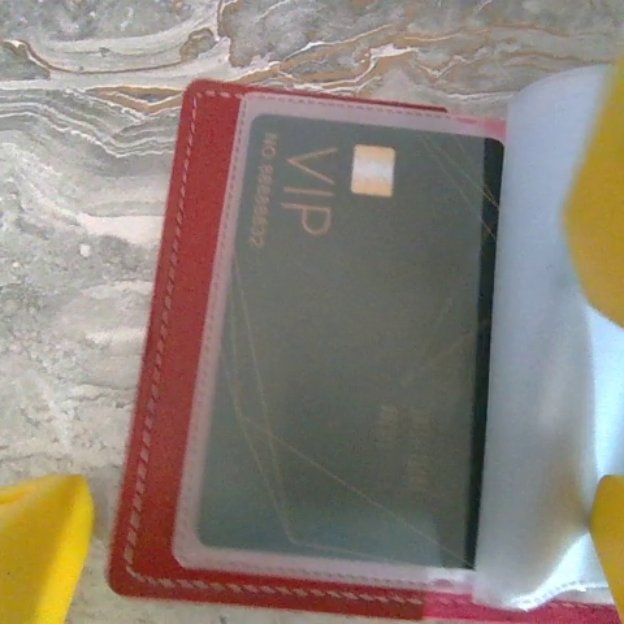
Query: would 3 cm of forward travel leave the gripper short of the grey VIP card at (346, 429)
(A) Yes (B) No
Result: B
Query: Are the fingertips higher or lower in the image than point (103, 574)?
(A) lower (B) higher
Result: B
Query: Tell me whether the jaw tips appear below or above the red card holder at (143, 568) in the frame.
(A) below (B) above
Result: B
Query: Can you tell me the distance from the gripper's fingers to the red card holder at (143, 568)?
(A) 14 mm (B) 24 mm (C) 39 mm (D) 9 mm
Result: C
